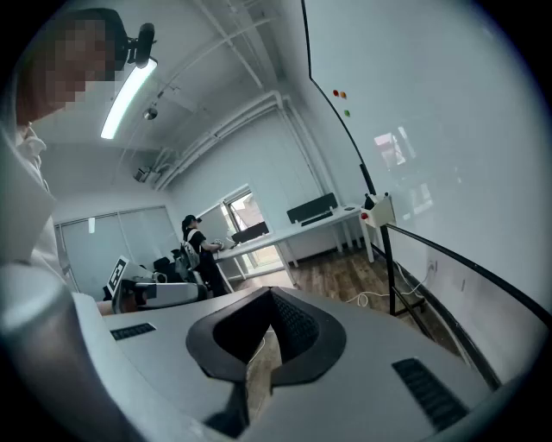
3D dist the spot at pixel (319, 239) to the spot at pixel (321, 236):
0.2 ft
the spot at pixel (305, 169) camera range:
6.7 ft
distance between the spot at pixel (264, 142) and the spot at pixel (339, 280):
8.1 ft
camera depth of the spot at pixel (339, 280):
4.8 ft
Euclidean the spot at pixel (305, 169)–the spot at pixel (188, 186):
8.8 ft
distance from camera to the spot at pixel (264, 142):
7.0 ft
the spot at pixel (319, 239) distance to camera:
7.2 ft
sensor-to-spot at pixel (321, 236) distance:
7.2 ft
